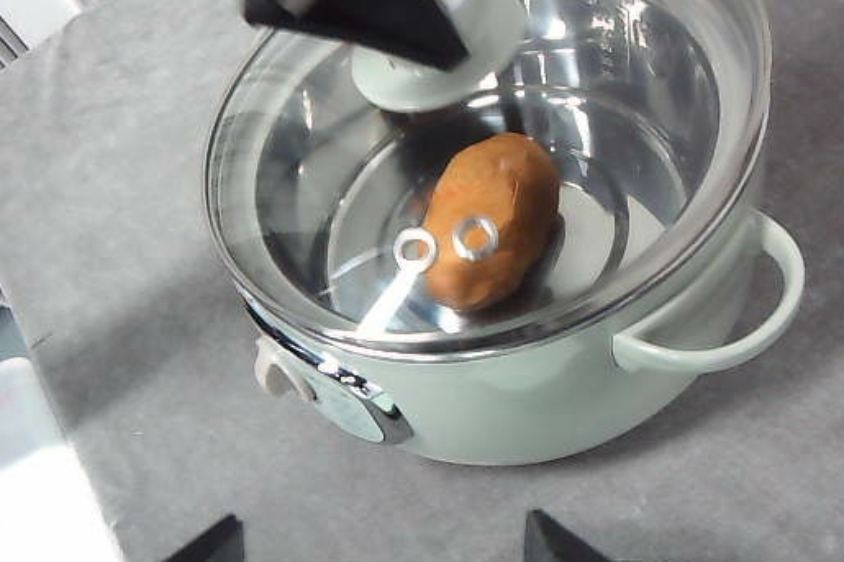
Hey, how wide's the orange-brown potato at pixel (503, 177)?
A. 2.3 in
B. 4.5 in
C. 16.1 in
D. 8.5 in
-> A. 2.3 in
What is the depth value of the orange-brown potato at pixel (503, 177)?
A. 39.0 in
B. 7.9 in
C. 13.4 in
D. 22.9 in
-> C. 13.4 in
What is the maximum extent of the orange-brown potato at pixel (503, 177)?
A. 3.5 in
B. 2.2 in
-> A. 3.5 in
